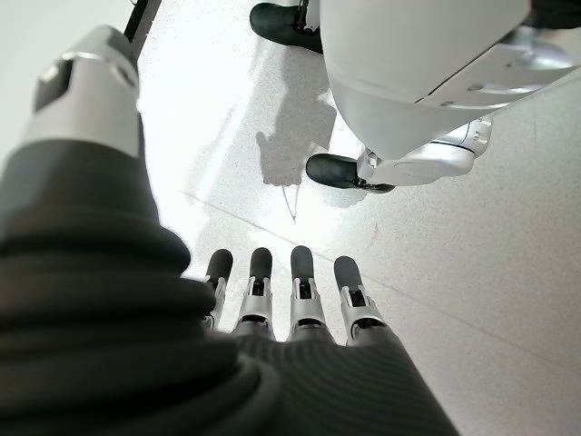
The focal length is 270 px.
From where the picture was taken, the spot at (402,283) is about 0.53 m away.
The depth of the spot at (235,86) is 0.52 m.
The camera sees the spot at (562,183) at a depth of 0.52 m.
The camera depth at the spot at (210,146) is 0.52 m.
The z-distance from the camera to the spot at (318,202) is 0.53 m.
